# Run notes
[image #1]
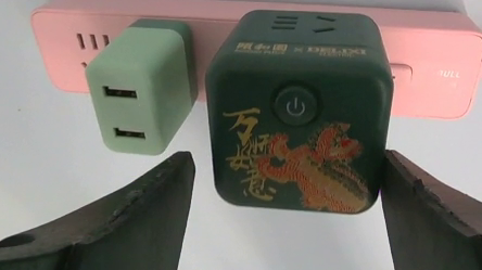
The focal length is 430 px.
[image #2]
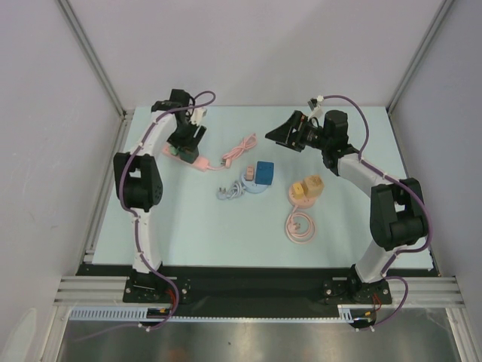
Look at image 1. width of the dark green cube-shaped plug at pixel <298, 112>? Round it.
5 cm.
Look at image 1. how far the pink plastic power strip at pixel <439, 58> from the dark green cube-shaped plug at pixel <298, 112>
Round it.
10 cm.
